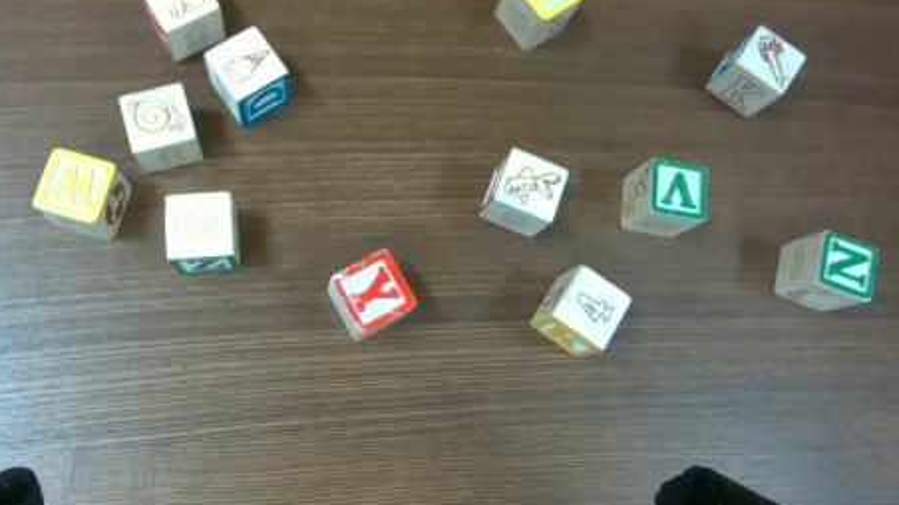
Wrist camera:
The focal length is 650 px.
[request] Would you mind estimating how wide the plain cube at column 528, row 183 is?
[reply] About 34 millimeters.
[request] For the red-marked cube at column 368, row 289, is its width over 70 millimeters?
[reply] Nope.
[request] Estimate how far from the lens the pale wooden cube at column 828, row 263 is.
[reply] About 316 millimeters.
